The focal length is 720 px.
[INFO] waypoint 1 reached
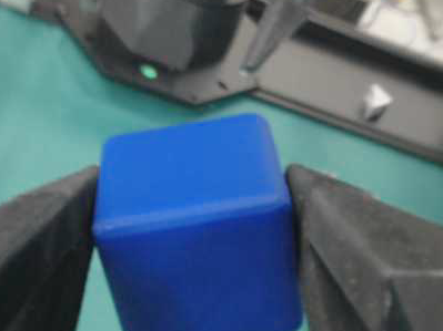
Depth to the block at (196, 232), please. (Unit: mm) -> 136 mm
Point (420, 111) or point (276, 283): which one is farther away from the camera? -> Point (420, 111)
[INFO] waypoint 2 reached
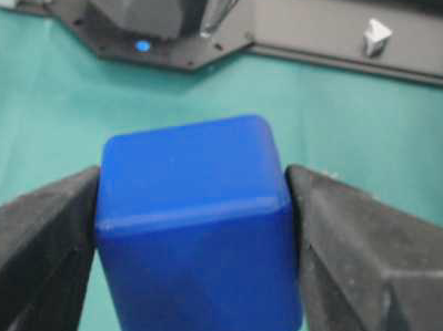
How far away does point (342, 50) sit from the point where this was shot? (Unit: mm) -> 696 mm
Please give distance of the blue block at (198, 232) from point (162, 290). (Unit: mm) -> 15 mm
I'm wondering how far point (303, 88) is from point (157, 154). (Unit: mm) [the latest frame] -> 516 mm
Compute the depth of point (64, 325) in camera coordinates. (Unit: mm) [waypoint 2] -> 128 mm
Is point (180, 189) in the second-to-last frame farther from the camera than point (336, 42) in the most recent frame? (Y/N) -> N
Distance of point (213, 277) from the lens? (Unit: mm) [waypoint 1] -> 142 mm
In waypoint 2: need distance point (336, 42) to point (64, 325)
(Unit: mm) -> 608 mm
